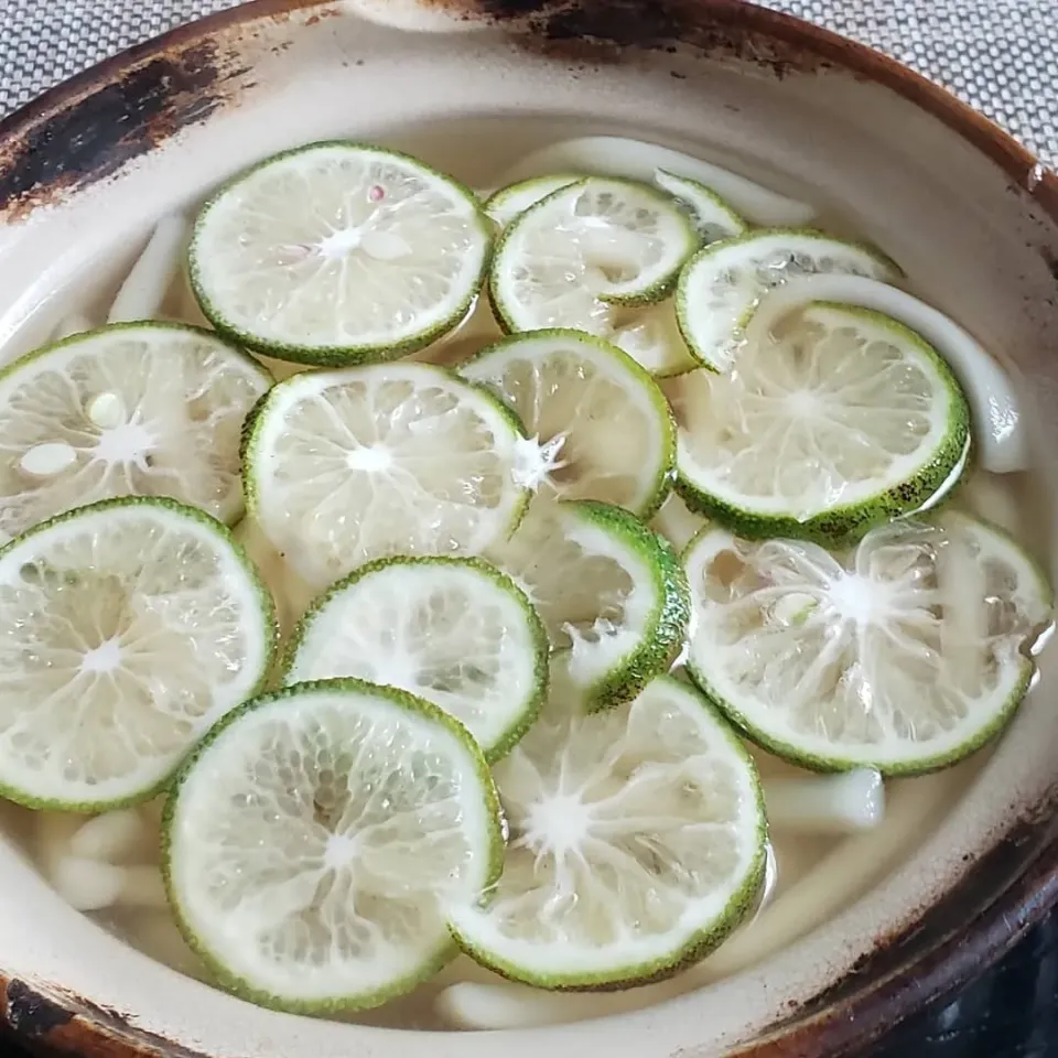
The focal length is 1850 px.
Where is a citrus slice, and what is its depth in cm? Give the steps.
Pixel: (328, 845)
Edges: (206, 961), (457, 723)
Apparent size = √((457 - 206)² + (961 - 723)²) = 346 px
Real size ≈ 4.2 cm
Distance from the camera = focal length × real size / apparent size = 1850 × 4.2 / 346 = 22.5 cm
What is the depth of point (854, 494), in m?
0.256
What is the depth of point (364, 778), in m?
0.226
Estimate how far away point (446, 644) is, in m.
0.237
